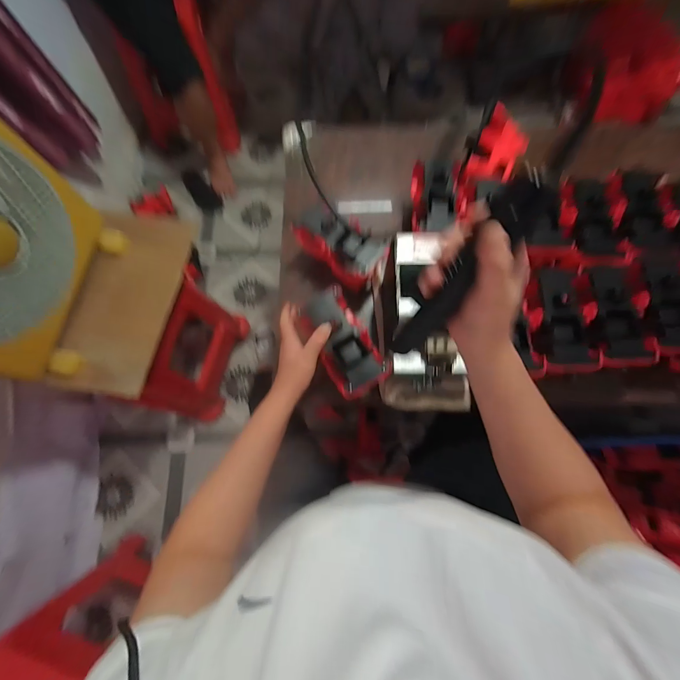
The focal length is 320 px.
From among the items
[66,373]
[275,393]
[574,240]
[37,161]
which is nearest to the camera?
[275,393]

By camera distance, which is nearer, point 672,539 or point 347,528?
point 347,528

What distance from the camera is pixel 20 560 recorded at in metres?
0.87

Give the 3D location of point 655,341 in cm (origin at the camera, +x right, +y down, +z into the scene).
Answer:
(44.5, 0.2, 44.7)

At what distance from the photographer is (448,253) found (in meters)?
0.28

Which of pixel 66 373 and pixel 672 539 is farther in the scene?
pixel 672 539

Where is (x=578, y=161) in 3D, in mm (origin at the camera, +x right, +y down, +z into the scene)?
(526, -395, 697)

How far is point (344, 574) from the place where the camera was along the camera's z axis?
0.745 ft

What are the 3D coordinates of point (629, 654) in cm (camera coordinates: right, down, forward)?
(14.4, 15.7, 15.7)

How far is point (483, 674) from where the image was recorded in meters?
0.16

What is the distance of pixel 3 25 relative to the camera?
76.5cm

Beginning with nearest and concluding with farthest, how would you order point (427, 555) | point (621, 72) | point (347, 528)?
point (427, 555)
point (347, 528)
point (621, 72)

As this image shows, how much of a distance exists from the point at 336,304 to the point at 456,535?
322 millimetres

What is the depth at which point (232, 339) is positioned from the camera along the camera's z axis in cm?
121.9

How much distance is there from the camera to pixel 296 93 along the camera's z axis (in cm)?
160.4

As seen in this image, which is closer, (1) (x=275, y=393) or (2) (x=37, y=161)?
(1) (x=275, y=393)

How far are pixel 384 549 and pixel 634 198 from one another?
64.8 cm

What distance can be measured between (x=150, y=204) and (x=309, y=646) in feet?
5.53

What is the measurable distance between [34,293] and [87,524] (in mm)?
918

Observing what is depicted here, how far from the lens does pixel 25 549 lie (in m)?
0.89

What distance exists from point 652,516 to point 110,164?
216.1 centimetres

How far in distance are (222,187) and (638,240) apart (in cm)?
151.3

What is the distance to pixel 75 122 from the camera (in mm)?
959
